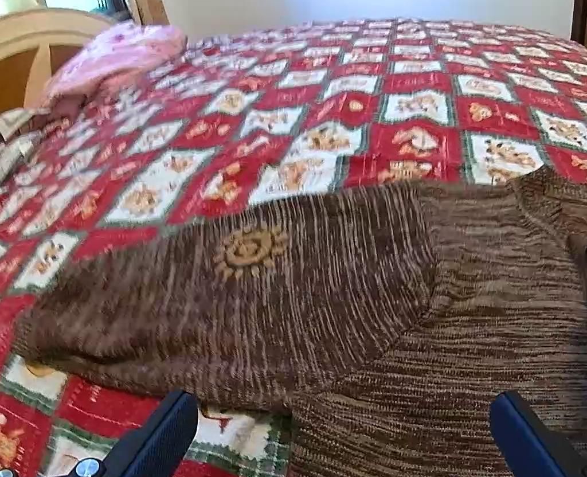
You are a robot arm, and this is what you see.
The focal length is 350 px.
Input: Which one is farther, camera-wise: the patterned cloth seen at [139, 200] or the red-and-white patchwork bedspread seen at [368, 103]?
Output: The red-and-white patchwork bedspread
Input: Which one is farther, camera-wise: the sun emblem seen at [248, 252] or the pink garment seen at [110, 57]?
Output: The pink garment
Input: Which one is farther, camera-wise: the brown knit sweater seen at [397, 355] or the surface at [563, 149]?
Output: The surface at [563, 149]
